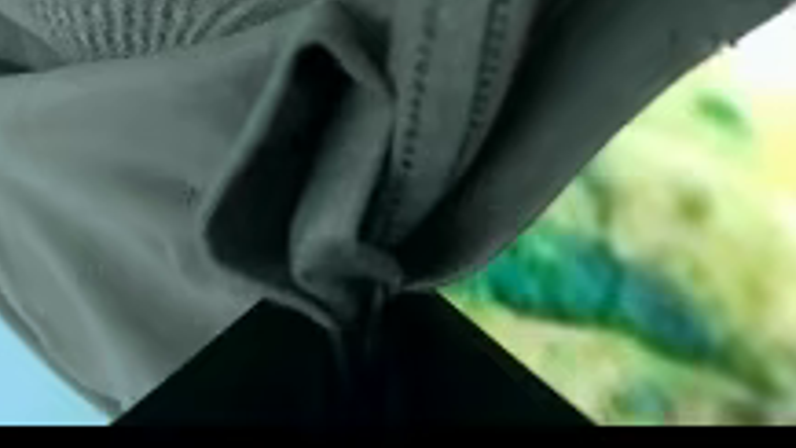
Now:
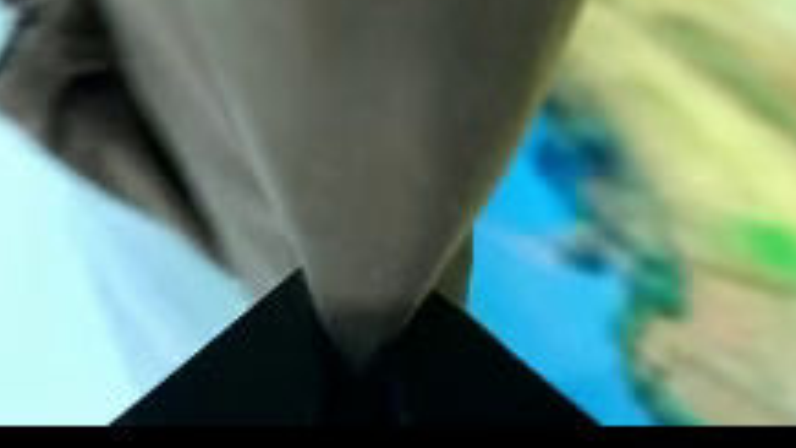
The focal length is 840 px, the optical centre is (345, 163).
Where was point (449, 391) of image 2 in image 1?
on the gripper
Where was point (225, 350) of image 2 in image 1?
on the gripper
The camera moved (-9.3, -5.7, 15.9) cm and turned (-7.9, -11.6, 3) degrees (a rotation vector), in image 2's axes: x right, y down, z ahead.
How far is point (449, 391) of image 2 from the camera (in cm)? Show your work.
In image 1: it moves with the camera, so can't triangulate
Depth ≈ 13.0 cm
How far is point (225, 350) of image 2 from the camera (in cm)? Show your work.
In image 1: it moves with the camera, so can't triangulate
Depth ≈ 14.2 cm
